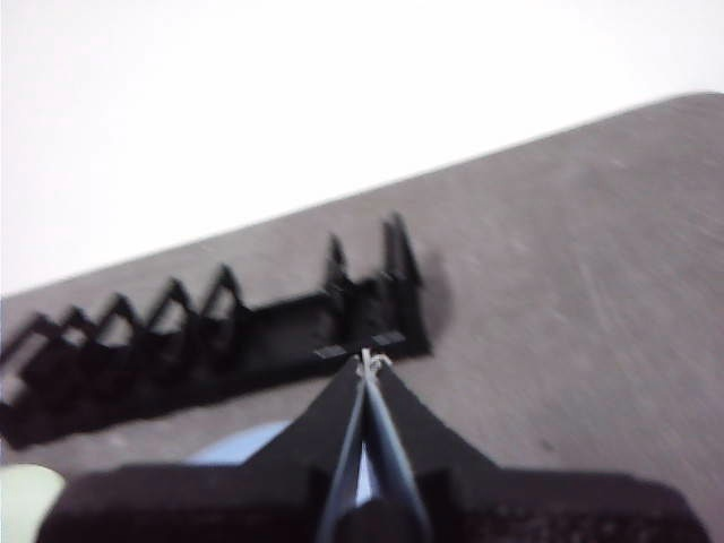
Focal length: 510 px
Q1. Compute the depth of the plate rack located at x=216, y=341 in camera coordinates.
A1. 46.5 cm

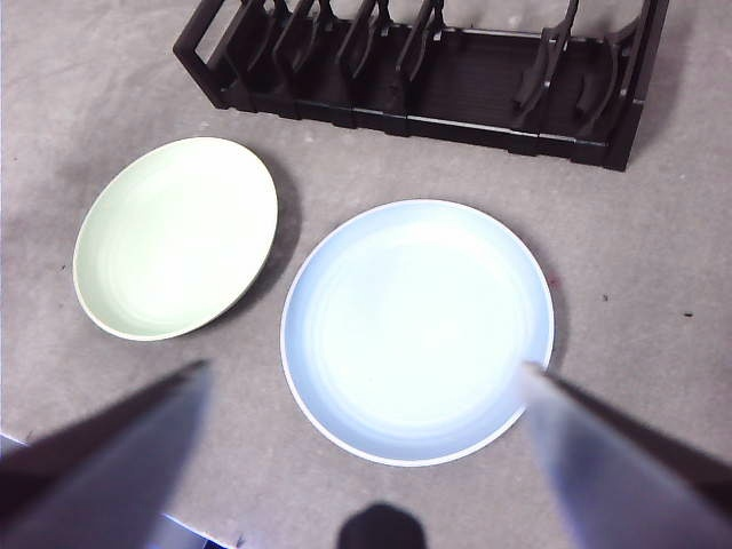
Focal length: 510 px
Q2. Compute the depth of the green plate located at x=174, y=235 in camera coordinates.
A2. 49.2 cm

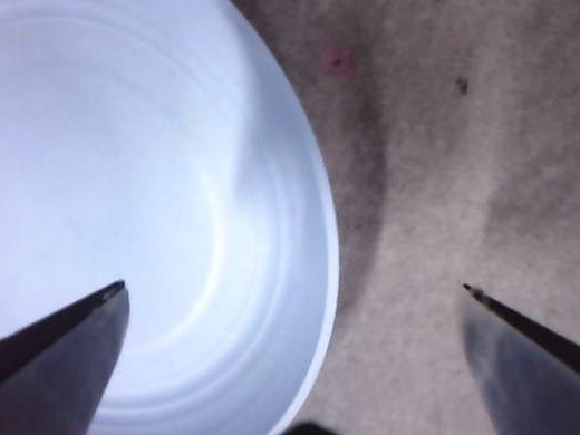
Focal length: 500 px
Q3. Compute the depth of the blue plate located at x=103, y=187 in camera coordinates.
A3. 18.8 cm

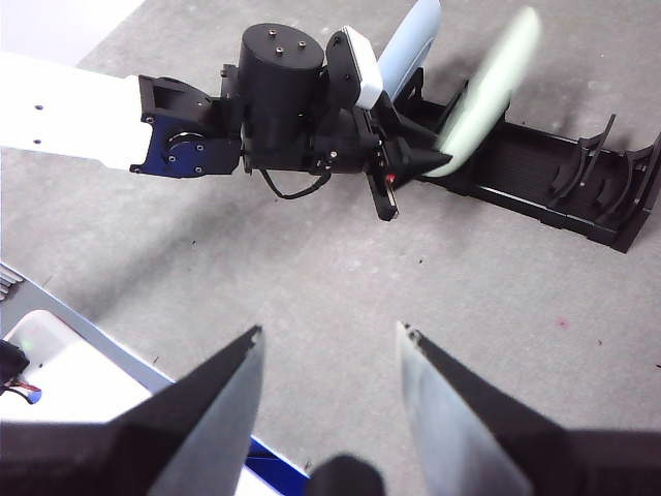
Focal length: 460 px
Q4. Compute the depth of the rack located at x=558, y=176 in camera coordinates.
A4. 54.8 cm

